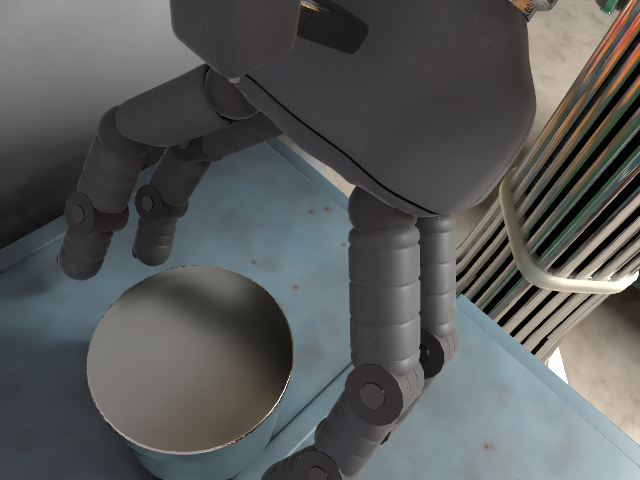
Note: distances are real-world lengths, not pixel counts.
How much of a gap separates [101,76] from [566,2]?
3.210 meters

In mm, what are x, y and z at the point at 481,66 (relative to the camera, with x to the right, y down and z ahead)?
(39, -42, 134)

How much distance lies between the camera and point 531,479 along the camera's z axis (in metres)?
0.258

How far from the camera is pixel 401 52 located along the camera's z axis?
0.422ft

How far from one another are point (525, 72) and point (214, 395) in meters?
0.143

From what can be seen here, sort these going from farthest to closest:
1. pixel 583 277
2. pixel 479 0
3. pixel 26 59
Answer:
pixel 583 277
pixel 26 59
pixel 479 0

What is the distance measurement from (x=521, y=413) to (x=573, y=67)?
2734 mm

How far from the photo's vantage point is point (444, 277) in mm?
175

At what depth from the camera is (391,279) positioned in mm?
143

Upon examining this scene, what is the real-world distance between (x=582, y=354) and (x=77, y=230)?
6.031ft

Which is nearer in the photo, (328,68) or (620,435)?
(328,68)

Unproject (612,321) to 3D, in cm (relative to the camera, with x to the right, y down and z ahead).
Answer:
(97.4, 27.1, 183.5)

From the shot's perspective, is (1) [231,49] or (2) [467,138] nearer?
(1) [231,49]

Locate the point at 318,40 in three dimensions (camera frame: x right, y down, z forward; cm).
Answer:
(0.0, -4.2, 11.6)

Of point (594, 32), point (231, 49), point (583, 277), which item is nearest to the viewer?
point (231, 49)

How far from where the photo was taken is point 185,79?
0.548 feet

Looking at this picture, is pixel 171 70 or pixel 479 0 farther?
pixel 171 70

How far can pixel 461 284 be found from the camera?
121.0 centimetres

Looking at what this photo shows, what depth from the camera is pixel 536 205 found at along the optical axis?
0.982 meters

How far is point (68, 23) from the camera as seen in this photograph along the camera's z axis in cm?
27.1

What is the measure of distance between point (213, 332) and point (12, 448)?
0.355 ft

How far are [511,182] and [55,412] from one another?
0.951 metres

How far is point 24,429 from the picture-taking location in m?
0.238
